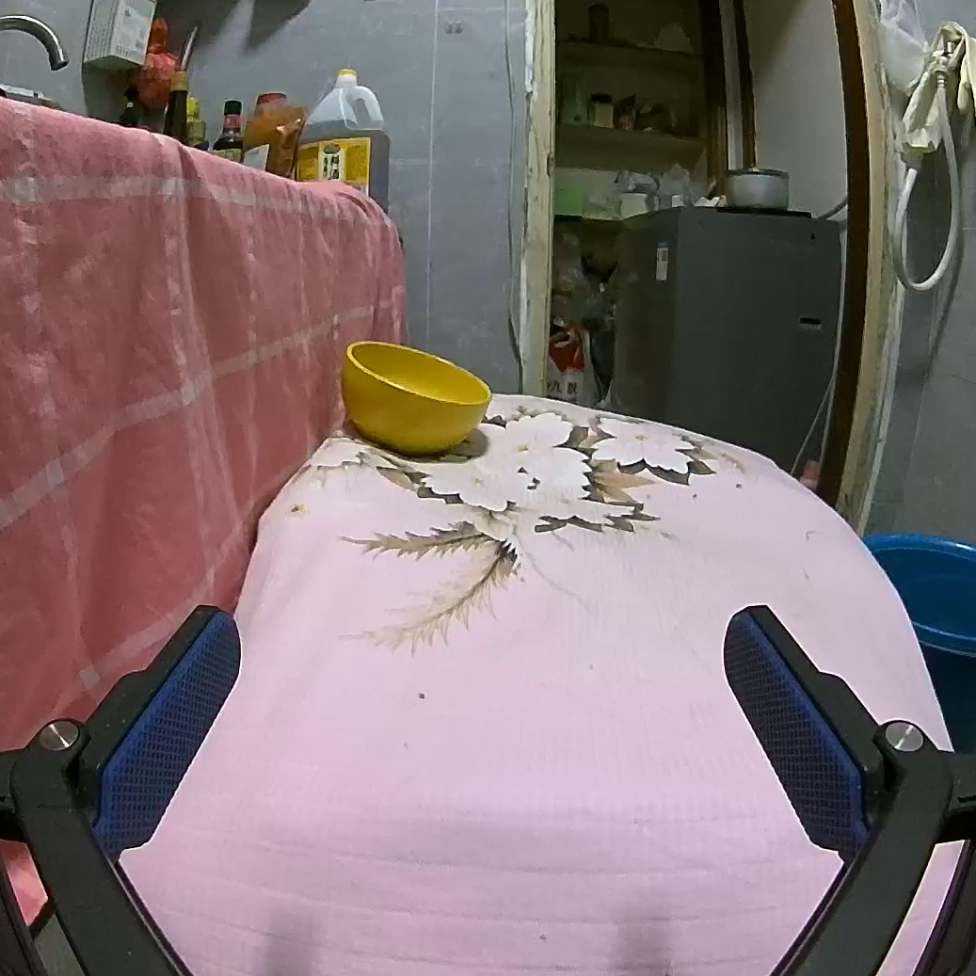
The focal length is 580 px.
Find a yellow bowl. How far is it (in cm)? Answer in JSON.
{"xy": [414, 401], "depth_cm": 46.4}
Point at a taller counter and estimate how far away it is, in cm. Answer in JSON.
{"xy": [3, 283], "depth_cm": 14.0}
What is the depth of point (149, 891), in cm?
12.9
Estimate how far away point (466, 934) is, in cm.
13.4
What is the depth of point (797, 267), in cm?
126.1
